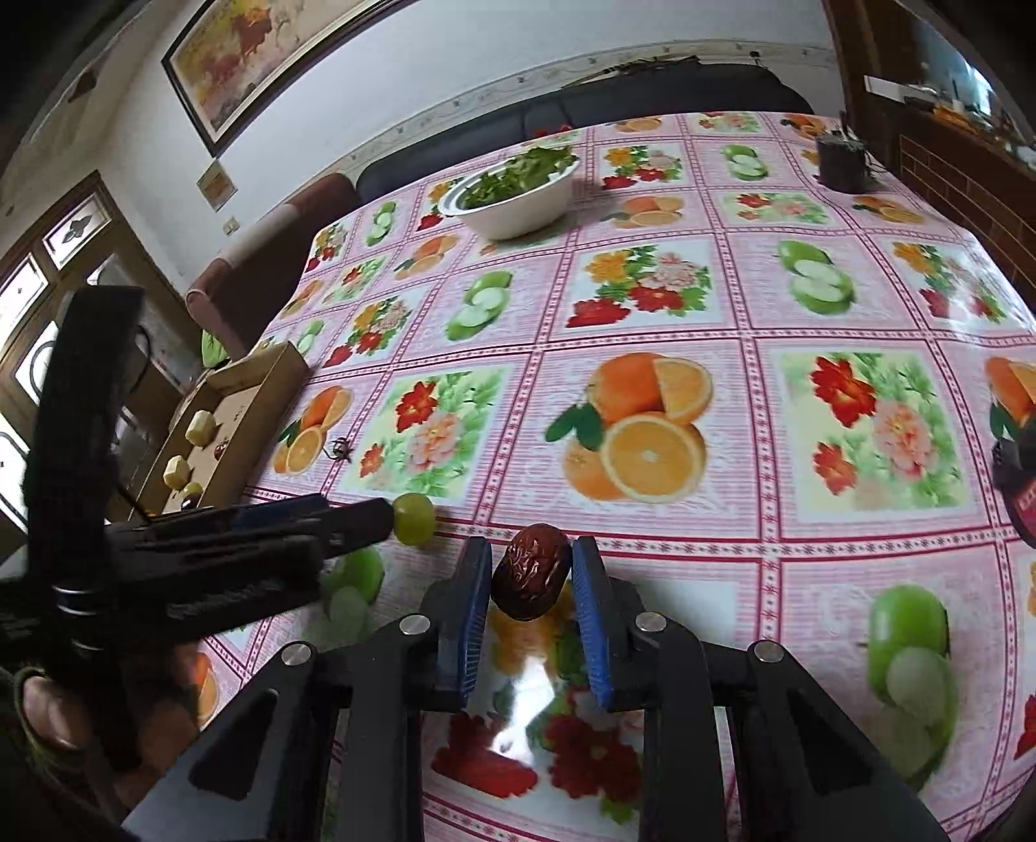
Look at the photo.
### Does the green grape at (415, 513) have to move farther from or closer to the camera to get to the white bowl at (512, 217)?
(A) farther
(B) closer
A

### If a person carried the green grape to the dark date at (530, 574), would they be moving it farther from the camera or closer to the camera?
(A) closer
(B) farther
A

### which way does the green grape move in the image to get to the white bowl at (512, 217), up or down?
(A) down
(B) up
B

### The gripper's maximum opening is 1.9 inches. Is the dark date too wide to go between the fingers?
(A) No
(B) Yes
A

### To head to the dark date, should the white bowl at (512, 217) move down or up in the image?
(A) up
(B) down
B

